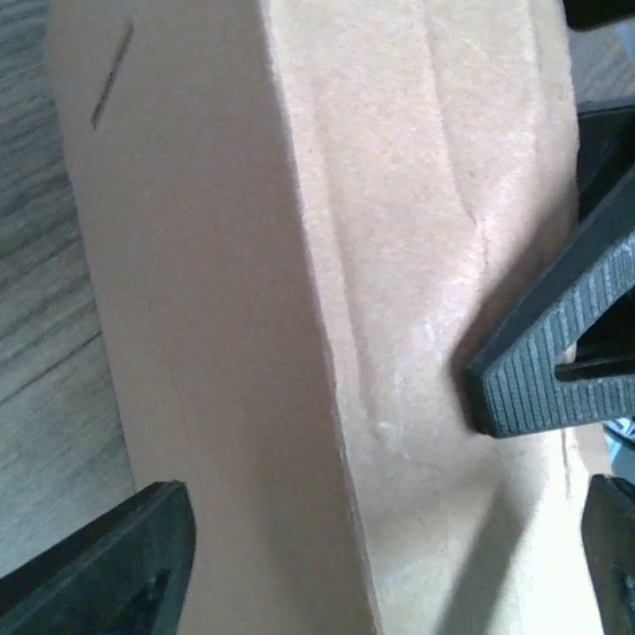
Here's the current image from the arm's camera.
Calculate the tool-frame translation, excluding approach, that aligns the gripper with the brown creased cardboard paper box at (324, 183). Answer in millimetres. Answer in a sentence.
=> To center the brown creased cardboard paper box at (324, 183) on the tool axis, the gripper moves 10 mm left and 57 mm up.
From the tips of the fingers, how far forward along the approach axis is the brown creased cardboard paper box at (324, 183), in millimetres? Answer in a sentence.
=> The fingertips would come level with the brown creased cardboard paper box after a forward move of 9 mm.
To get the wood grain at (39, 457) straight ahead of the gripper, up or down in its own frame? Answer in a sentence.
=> In the gripper frame, pointing straight at the wood grain at (39, 457) requires the gripper to move down.
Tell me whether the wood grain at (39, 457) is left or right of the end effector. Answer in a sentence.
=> Horizontally, the wood grain at (39, 457) is offset from the gripper to the left.
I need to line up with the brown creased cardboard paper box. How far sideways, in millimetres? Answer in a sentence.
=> The lateral shift required before the jaws line up with the brown creased cardboard paper box is 10 mm left.
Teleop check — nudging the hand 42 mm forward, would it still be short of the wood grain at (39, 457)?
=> yes
